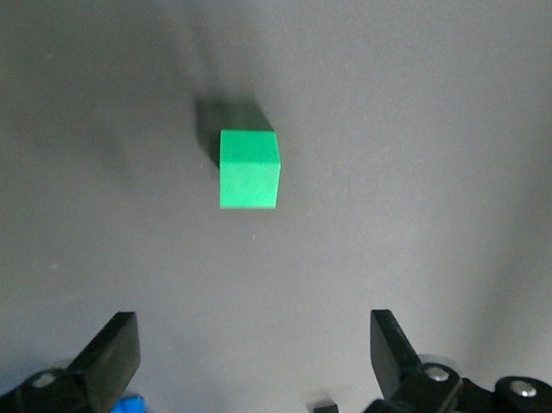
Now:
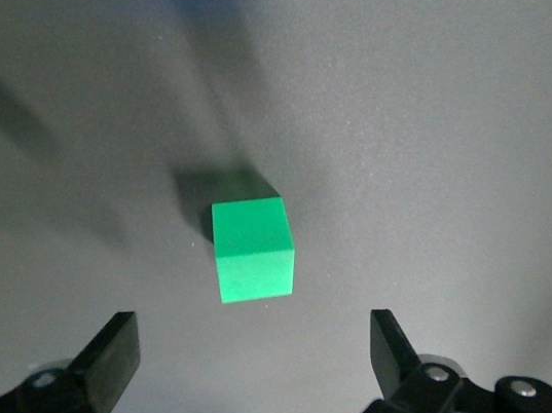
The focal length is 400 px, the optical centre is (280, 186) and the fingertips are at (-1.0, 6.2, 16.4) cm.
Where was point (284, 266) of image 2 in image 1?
[271, 181]
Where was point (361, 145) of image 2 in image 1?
[340, 95]
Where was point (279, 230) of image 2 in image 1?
[270, 151]
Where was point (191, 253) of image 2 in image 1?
[199, 173]
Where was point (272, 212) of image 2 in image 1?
[267, 140]
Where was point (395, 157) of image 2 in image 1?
[366, 110]
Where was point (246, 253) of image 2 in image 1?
[243, 161]
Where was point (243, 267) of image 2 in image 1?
[239, 174]
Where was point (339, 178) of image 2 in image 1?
[321, 122]
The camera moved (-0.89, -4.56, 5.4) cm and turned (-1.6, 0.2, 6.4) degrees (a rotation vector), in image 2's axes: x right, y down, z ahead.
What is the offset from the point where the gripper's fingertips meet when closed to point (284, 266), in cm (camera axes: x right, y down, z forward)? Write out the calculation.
Match in image 1: (271, 181)
Lens distortion: small
With the camera's turn undone = (271, 181) rotated by (1.6, -0.2, -6.4) degrees = (268, 171)
Parallax in y = 171 - 266 = -95 px
Pixels from centre = 171 - 186 = -15 px
Depth = (focal length · move down - pixels from centre · move ahead) / parallax = (400 · (-4.56) - (-15) · 5.4) / (-95) = (-1824 - (-81)) / (-95) = -1743 / (-95) = 18.3 cm
Right of the camera = (x - centre x) · depth / focal length = (284 - 280) · 18.3 / 400 = 0.2 cm
Down from the camera = (y - centre y) · depth / focal length = (266 - 186) · 18.3 / 400 = 3.7 cm
From the fingertips = (right, down, depth) - fingertips = (0.2, 3.7, 18.3) - (-1.0, 6.2, 16.4) = (1.2, -2.5, 1.9) cm
Between the fingers? no
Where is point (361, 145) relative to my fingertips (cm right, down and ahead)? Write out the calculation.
Match in image 1: (340, 95)
Lens distortion: small
With the camera's turn undone = (340, 95) rotated by (1.6, -0.2, -6.4) degrees = (328, 77)
Parallax in y = 77 - 145 = -68 px
Pixels from centre = 77 - 186 = -109 px
Depth = (focal length · move down - pixels from centre · move ahead) / parallax = (400 · (-4.56) - (-109) · 5.4) / (-68) = (-1824 - (-588.6)) / (-68) = -1235.4 / (-68) = 18.2 cm
Right of the camera = (x - centre x) · depth / focal length = (361 - 280) · 18.2 / 400 = 3.7 cm
Down from the camera = (y - centre y) · depth / focal length = (145 - 186) · 18.2 / 400 = -1.9 cm
From the fingertips = (right, down, depth) - fingertips = (3.7, -1.9, 18.2) - (-1.0, 6.2, 16.4) = (4.7, -8.1, 1.8) cm
Between the fingers? no
